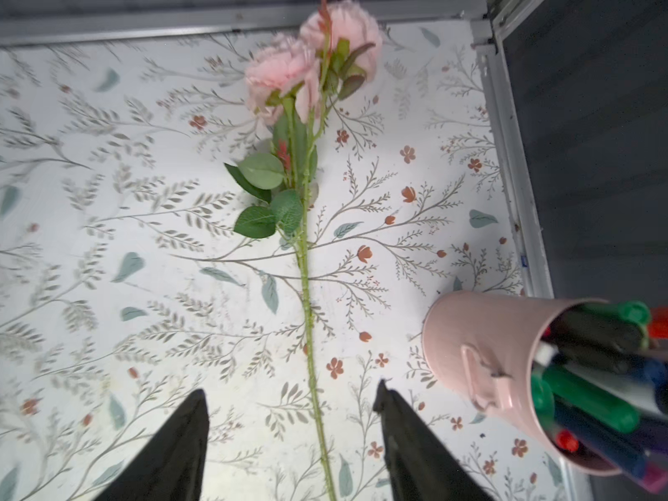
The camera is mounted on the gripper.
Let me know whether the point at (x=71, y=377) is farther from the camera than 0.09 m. Yes
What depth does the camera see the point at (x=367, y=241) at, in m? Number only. 0.285
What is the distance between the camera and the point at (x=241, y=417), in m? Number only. 0.246
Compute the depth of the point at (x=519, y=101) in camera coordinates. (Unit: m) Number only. 0.372
